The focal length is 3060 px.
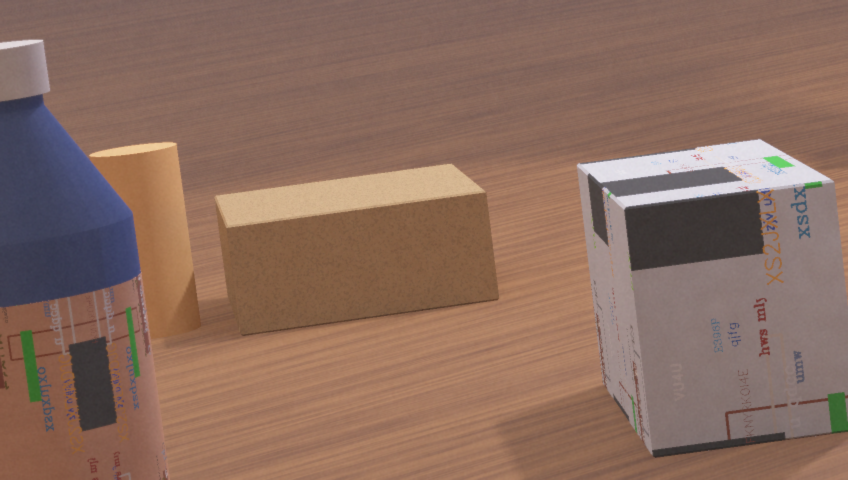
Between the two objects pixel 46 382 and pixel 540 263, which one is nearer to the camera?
pixel 46 382

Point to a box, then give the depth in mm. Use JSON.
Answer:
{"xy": [356, 248], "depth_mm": 1256}

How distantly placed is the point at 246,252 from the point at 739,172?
1.098ft

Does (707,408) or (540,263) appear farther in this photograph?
(540,263)

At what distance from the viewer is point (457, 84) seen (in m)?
2.31

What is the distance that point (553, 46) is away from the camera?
8.371ft

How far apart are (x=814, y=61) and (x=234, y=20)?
146.2 centimetres

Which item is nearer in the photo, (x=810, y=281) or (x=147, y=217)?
(x=810, y=281)

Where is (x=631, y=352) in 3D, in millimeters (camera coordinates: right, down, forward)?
(64, 35, 950)

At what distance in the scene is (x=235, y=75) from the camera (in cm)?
267.2

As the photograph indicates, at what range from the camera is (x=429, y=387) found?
109.1 cm

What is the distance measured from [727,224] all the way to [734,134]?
2.751ft

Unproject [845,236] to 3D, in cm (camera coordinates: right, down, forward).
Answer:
(18.2, -0.2, 132.0)

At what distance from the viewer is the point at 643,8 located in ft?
9.40

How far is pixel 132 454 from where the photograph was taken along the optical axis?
780mm

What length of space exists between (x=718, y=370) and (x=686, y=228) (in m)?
0.04

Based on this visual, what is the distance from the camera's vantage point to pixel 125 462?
77.8 cm

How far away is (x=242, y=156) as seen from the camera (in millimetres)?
1975
